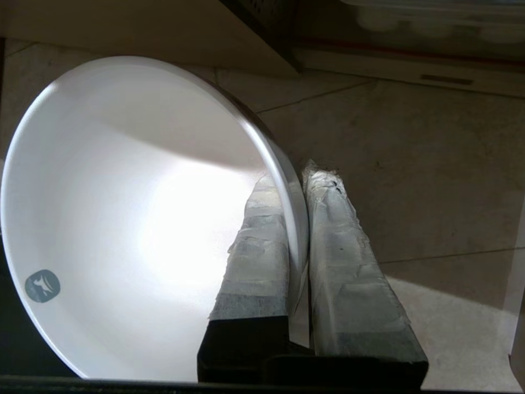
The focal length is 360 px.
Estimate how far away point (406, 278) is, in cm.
65.5
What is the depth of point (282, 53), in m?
0.522
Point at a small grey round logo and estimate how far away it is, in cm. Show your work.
Location: (42, 286)
Endpoints: (35, 273), (50, 300)
Apparent size = sqrt((50 - 35)**2 + (300 - 273)**2) = 31 px
True size ~ 1.2 cm
Depth = focal length * true size / apparent size = 360 * 1.2 / 31 = 13.9 cm
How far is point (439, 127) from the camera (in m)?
0.618
